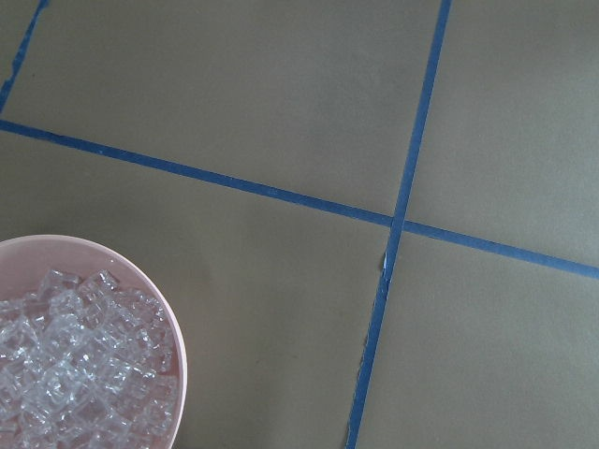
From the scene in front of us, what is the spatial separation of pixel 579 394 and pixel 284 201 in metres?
0.313

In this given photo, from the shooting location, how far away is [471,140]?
0.423m

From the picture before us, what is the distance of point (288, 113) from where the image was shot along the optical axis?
42.5 cm

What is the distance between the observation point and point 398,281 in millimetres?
395

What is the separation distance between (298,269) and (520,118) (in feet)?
0.876

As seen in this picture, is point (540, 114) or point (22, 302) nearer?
point (22, 302)

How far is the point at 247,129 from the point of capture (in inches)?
16.60

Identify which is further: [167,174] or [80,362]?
[167,174]

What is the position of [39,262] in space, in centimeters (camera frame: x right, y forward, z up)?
(-20.1, 33.3, -3.0)

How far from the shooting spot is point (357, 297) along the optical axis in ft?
1.283

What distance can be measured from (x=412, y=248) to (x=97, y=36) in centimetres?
37.8

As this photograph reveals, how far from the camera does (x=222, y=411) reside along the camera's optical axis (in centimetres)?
37.0

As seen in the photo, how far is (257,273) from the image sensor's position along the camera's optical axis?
15.51 inches

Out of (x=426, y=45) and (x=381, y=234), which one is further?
(x=426, y=45)

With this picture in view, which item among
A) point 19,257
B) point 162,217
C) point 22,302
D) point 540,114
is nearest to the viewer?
point 19,257

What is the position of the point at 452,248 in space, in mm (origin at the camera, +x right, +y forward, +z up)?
(141, 402, -23)

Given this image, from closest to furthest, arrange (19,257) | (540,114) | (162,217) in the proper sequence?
(19,257)
(162,217)
(540,114)

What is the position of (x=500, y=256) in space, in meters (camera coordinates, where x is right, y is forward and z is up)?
(0.185, 0.401, -0.031)

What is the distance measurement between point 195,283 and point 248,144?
5.56 inches

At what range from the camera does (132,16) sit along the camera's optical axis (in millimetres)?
444

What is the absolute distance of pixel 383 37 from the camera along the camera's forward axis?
0.444 m

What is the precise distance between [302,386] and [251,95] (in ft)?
0.912

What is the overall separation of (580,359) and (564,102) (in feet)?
0.815
